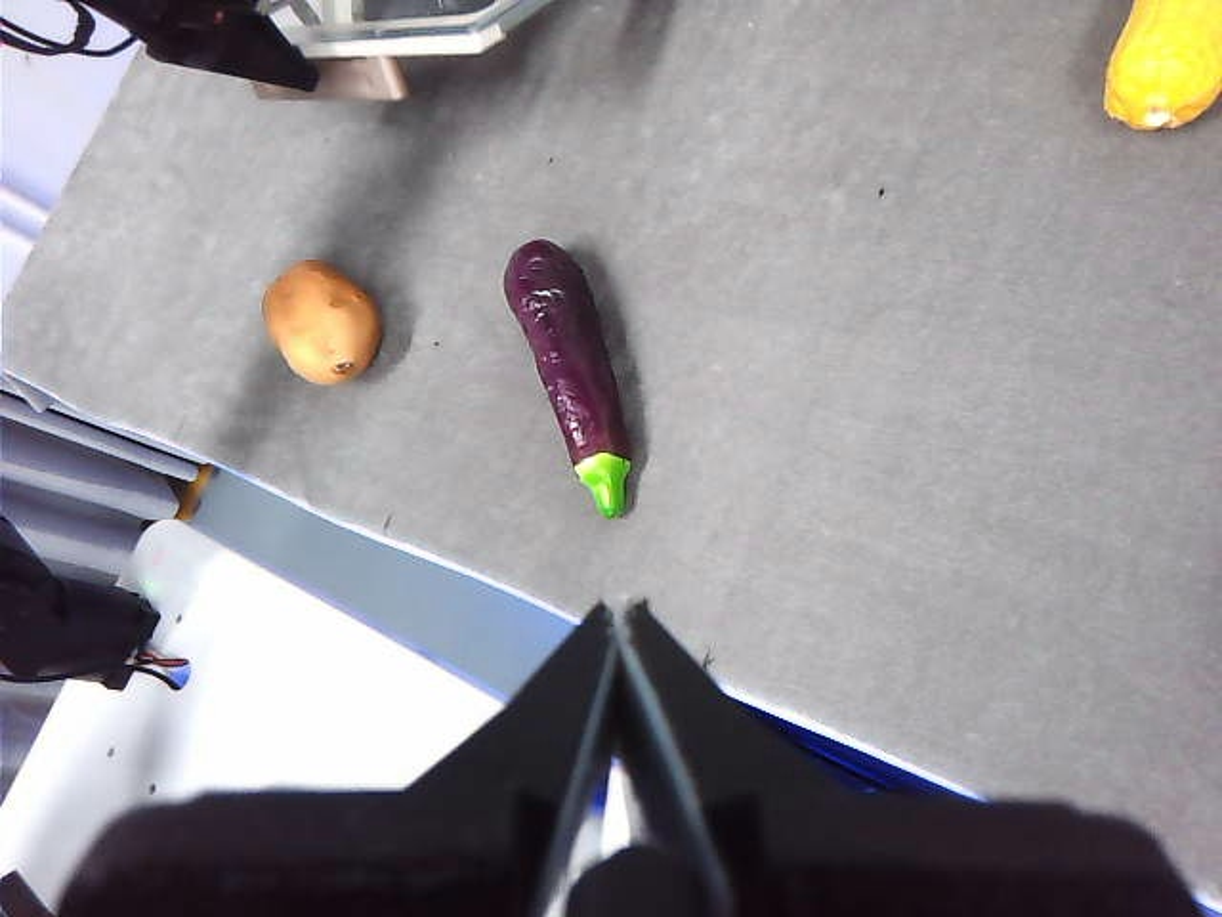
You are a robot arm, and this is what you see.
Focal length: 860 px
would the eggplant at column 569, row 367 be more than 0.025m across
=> Yes.
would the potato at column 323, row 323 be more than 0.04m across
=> Yes.
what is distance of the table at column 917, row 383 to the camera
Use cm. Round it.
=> 40cm.
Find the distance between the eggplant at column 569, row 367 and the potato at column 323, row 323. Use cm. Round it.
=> 17cm.
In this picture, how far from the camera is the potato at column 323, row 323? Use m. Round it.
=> 0.51m.
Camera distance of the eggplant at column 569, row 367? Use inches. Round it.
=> 18in.
